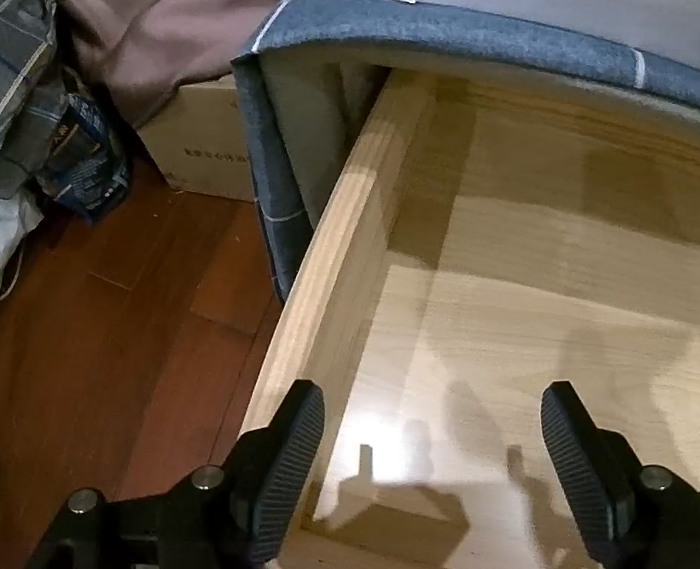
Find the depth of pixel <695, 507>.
5.5 cm

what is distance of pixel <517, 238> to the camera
25.0 cm

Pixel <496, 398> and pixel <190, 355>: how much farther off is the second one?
39.2 cm

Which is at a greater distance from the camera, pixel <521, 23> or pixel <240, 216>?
pixel <240, 216>

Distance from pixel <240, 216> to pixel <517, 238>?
52.6 cm

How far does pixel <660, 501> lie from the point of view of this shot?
6.0 cm

